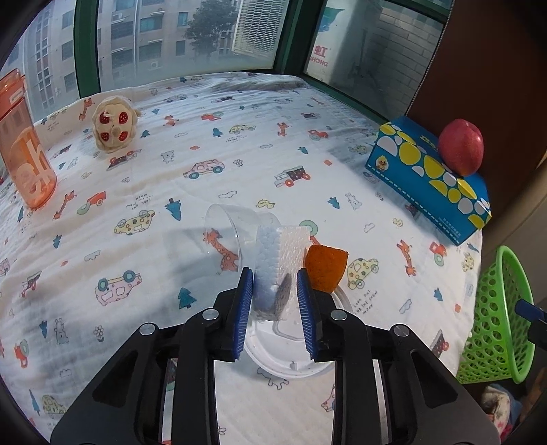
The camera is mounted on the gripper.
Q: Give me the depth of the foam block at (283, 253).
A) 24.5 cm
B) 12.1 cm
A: B) 12.1 cm
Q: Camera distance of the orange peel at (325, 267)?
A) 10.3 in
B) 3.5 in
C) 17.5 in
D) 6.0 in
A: D) 6.0 in
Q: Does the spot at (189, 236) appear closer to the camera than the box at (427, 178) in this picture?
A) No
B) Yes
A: B) Yes
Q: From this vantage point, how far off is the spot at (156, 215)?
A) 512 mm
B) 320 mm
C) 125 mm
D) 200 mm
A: D) 200 mm
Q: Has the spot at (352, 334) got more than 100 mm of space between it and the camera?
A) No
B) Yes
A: A) No
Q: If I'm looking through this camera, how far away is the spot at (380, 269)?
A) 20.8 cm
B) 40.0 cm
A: A) 20.8 cm
